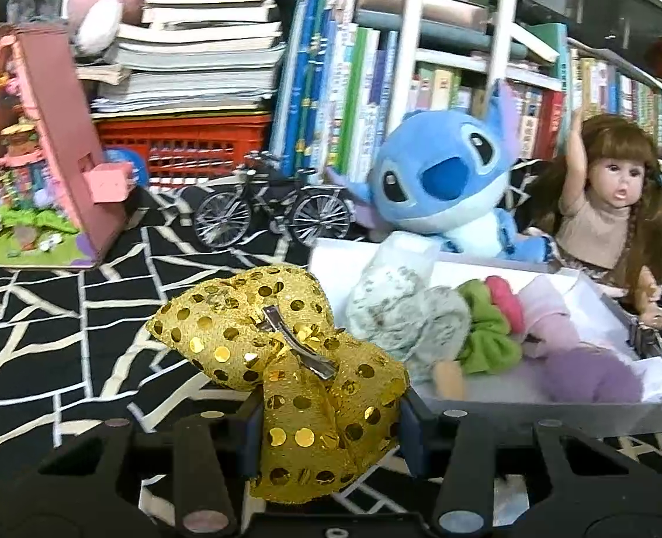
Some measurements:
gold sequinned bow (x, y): (281, 354)
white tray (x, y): (561, 407)
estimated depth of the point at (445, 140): 39.4cm
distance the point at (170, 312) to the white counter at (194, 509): no white counter visible
